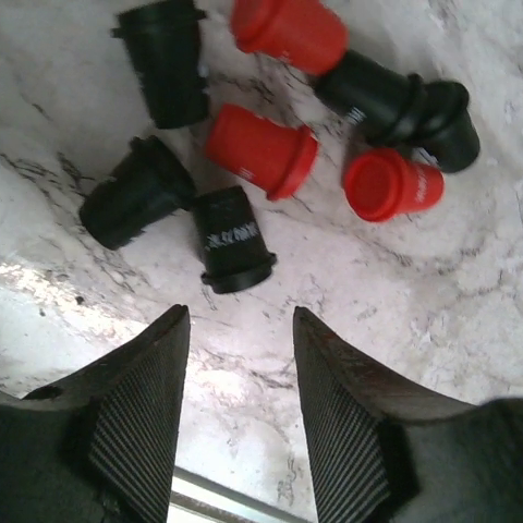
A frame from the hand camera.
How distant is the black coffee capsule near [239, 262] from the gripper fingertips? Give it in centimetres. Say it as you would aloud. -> four centimetres
